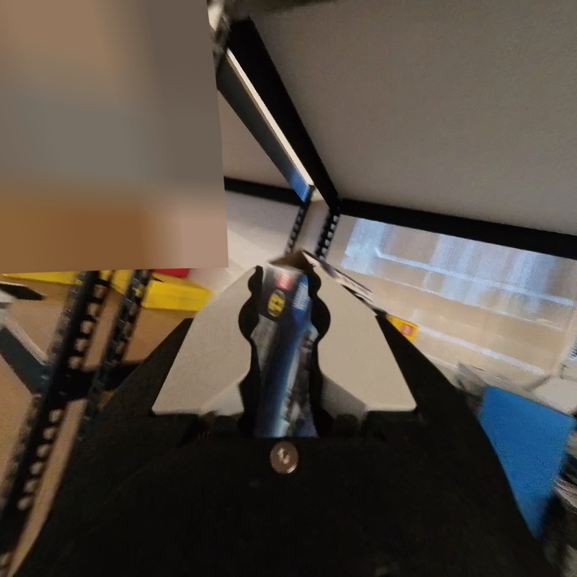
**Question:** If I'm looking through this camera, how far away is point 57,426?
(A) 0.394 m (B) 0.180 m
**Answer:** (A)

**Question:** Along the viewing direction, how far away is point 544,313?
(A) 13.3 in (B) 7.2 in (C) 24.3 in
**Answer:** (C)

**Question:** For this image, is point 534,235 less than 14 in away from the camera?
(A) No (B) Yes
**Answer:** (A)

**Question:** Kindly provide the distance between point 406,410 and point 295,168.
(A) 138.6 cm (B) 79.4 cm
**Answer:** (B)

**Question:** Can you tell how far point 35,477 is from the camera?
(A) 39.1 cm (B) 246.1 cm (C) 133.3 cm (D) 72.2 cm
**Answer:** (A)

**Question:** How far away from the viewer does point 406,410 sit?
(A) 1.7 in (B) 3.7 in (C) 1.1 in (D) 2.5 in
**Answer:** (D)

